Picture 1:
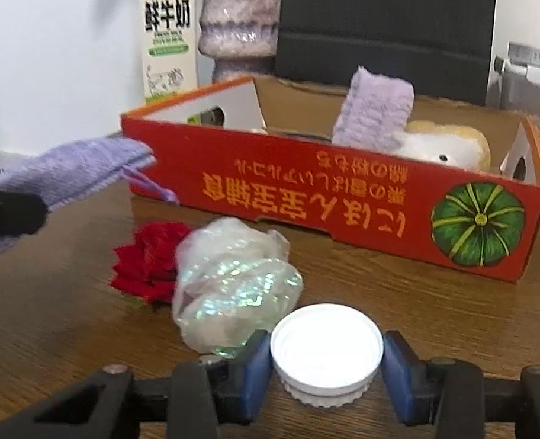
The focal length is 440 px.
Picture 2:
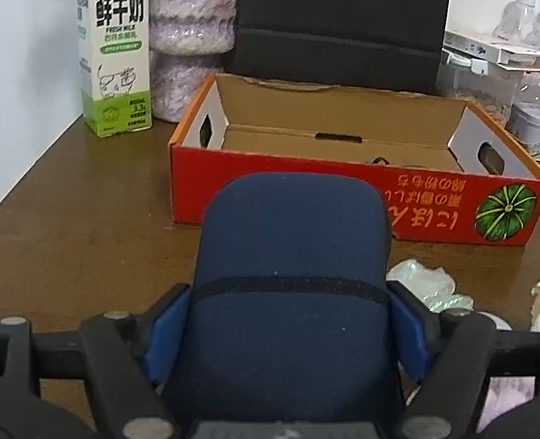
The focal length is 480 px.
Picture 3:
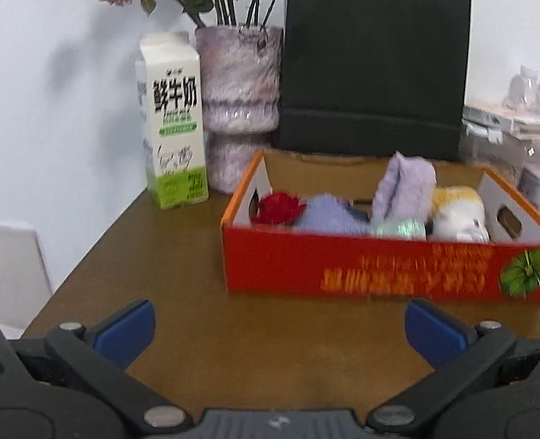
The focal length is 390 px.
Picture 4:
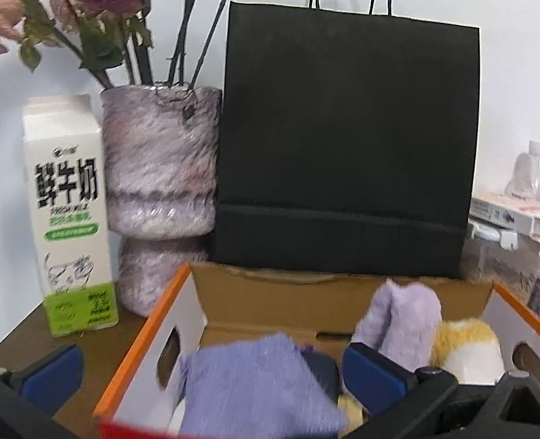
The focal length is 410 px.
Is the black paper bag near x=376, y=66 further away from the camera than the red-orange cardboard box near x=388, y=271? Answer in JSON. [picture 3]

{"value": true}

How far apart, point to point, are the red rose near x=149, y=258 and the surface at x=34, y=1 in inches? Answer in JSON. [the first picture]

{"value_in": 35.7}

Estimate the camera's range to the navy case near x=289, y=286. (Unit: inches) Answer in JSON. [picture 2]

{"value_in": 5.2}

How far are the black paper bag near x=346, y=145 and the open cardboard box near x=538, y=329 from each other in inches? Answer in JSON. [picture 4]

{"value_in": 9.8}

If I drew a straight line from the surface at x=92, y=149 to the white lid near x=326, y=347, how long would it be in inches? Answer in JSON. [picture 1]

{"value_in": 6.2}

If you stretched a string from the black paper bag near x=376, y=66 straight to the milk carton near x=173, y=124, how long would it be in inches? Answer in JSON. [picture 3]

{"value_in": 11.0}

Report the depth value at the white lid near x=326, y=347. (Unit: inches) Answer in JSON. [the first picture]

{"value_in": 5.4}

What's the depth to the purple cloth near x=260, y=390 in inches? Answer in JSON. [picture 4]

{"value_in": 10.4}

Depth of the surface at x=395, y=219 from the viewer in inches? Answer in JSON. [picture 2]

{"value_in": 15.2}

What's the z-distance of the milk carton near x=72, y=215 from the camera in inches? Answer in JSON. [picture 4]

{"value_in": 13.5}

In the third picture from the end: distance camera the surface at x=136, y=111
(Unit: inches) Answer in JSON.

{"value_in": 21.7}

